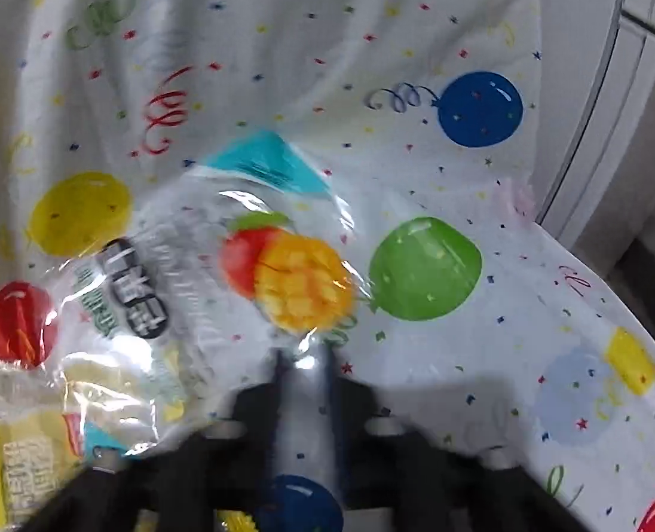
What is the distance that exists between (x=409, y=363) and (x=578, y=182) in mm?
321

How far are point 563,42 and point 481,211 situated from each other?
0.26 m

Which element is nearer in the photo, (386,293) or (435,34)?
(435,34)

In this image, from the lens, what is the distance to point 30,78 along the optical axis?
8.0 cm

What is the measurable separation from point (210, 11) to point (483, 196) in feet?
0.53

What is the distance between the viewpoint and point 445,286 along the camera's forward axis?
0.17 metres

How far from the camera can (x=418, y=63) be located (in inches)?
5.37

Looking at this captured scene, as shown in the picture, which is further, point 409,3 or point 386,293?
point 386,293

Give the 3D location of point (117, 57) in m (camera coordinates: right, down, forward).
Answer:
(-0.067, -0.069, 0.092)

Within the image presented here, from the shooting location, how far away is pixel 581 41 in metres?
0.25

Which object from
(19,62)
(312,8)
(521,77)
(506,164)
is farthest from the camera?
(506,164)

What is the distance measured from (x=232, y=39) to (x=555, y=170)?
0.38 m

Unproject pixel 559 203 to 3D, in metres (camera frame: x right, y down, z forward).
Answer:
(0.268, -0.071, 0.360)

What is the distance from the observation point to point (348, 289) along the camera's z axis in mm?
163

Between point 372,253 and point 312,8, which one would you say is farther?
point 372,253

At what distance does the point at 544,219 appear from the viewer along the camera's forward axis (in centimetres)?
39.0

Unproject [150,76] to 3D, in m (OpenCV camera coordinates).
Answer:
(-0.059, -0.065, 0.103)

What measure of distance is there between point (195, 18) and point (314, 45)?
45 mm

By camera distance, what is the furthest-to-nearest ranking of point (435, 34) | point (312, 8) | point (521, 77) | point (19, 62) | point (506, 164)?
point (506, 164), point (521, 77), point (435, 34), point (312, 8), point (19, 62)

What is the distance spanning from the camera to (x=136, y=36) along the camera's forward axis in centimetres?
9.1

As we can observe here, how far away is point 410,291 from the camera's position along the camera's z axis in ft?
0.55

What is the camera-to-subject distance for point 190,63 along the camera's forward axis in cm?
10.7

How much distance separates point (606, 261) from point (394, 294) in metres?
0.57
